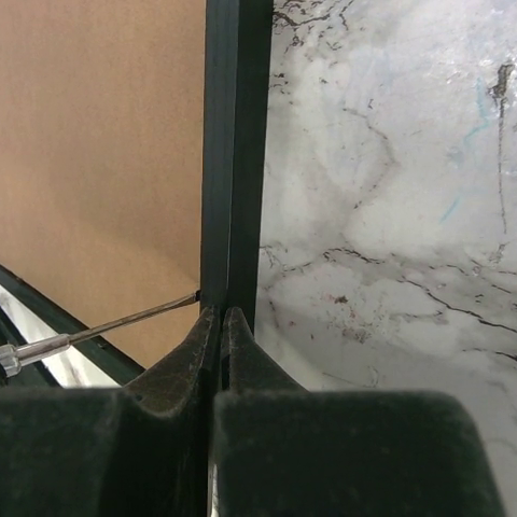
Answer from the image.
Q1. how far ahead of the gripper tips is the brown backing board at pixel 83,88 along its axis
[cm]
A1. 11.6 cm.

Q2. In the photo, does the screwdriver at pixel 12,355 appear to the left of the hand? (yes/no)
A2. Yes.

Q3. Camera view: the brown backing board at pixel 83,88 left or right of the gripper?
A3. Left.

